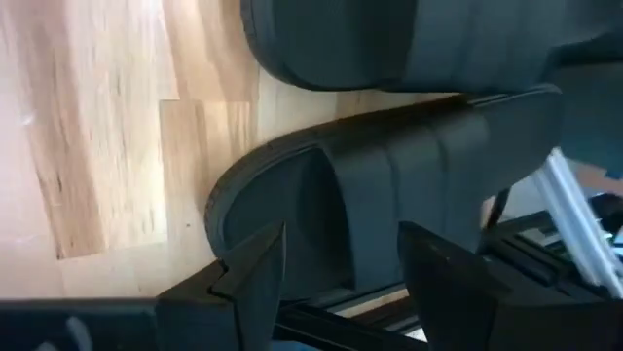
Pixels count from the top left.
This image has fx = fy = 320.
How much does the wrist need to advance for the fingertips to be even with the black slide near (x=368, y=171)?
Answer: 3.2 cm.
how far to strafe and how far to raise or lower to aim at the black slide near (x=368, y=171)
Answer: Right: 1.3 cm and up: 1.2 cm.
